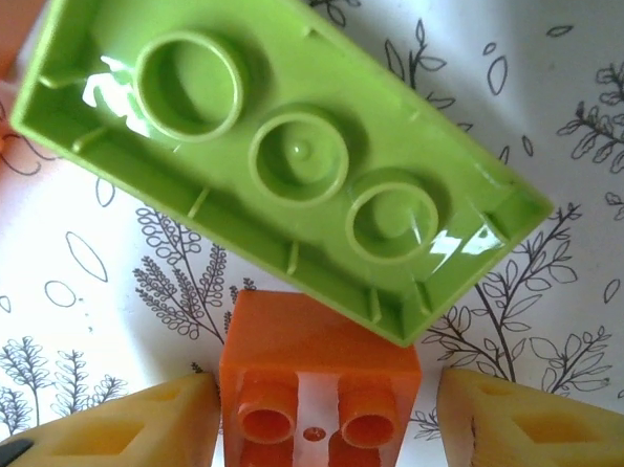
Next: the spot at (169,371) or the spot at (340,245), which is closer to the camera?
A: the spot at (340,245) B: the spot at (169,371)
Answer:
A
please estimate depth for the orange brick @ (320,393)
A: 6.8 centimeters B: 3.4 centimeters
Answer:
A
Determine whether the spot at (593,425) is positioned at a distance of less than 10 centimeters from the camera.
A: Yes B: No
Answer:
A
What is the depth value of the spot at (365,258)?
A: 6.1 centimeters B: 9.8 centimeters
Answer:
A
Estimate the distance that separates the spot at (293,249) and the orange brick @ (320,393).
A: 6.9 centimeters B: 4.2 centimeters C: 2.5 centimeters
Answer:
C
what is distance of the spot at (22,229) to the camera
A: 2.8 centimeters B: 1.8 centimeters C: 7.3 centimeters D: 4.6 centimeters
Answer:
C
